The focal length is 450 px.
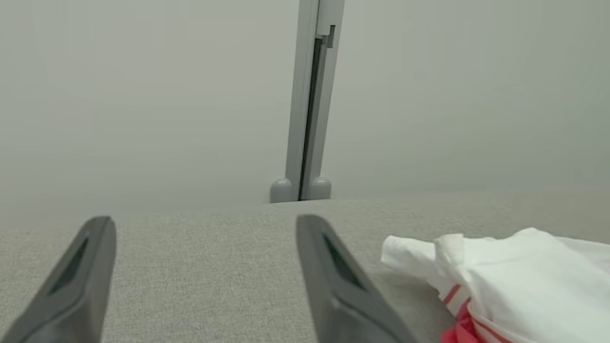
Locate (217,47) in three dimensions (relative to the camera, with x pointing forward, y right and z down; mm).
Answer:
(704, -136, -194)

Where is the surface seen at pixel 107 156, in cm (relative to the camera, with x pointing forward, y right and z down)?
(71.5, -32.9, -2.7)

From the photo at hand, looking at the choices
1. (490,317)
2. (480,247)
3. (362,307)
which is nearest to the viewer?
(362,307)

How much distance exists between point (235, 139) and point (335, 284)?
27.73 inches

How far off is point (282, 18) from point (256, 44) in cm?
5.5

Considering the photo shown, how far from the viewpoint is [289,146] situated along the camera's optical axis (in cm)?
81.4

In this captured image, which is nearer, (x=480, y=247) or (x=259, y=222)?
(x=480, y=247)

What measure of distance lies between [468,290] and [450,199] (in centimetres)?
27.8

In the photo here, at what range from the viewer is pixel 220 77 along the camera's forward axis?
2.376 feet

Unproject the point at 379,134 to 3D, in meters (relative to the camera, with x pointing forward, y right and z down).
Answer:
(0.852, 0.130, -0.065)

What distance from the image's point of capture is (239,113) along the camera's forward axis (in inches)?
29.89

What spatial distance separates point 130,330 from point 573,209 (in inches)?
19.31

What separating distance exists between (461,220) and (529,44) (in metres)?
0.513

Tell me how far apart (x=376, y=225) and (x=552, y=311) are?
0.217m

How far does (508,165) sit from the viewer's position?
96.1cm

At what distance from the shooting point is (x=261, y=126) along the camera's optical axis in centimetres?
78.0

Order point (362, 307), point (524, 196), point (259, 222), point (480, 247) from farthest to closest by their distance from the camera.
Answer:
point (524, 196) > point (259, 222) > point (480, 247) > point (362, 307)

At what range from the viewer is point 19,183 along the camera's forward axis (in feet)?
2.246

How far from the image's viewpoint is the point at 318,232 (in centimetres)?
10.1

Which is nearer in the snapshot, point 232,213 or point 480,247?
point 480,247

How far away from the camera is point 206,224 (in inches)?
17.50

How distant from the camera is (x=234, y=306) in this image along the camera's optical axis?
32.2 cm

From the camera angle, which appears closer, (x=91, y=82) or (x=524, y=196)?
(x=524, y=196)
